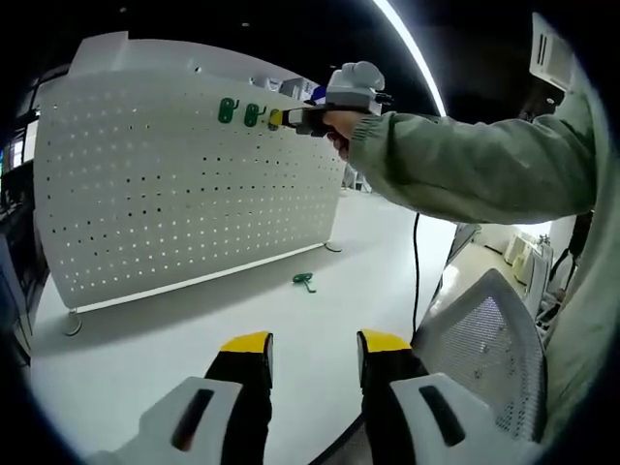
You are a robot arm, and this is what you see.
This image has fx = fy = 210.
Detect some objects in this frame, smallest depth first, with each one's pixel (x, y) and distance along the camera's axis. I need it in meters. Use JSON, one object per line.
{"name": "green hook", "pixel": [228, 106], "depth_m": 0.266}
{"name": "green hook", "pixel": [253, 111], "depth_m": 0.304}
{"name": "green hook", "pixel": [304, 278], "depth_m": 0.425}

